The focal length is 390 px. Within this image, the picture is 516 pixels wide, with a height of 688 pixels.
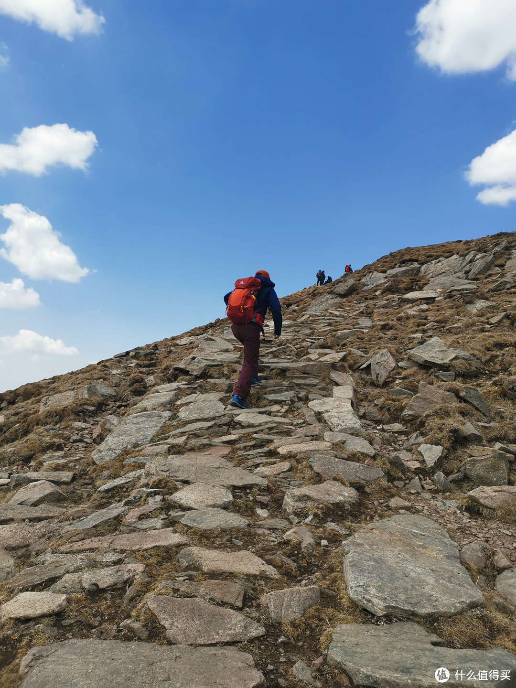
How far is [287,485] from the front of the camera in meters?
6.02

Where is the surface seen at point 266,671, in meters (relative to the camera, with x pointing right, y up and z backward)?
(0.06, -2.39, -2.83)

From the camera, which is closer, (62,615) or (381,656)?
(381,656)

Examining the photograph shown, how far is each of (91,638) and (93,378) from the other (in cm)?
1321

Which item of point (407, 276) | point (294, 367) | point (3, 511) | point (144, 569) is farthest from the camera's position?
point (407, 276)

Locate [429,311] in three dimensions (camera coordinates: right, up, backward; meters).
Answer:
(7.88, 1.50, -17.73)

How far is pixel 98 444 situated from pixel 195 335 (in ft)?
43.8

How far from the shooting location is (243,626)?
3201 mm

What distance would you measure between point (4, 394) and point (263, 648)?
17.1 meters

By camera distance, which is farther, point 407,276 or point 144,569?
point 407,276

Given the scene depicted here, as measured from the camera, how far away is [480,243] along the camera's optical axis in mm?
29578

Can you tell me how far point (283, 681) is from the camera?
9.06 feet

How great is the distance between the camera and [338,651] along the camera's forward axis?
2.95 m

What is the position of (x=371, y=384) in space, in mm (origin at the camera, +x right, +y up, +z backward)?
(3215, -1153, -10914)

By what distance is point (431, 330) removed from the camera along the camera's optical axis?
1451 centimetres

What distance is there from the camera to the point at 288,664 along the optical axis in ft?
9.53

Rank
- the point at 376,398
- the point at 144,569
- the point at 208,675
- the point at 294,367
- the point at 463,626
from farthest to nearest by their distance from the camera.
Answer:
the point at 294,367 > the point at 376,398 > the point at 144,569 > the point at 463,626 > the point at 208,675

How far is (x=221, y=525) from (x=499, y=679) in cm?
311

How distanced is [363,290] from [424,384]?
65.2 ft

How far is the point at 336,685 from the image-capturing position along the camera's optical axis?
272cm

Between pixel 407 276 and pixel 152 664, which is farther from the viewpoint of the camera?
pixel 407 276

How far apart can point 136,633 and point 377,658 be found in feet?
6.14

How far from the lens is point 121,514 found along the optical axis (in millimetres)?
5523
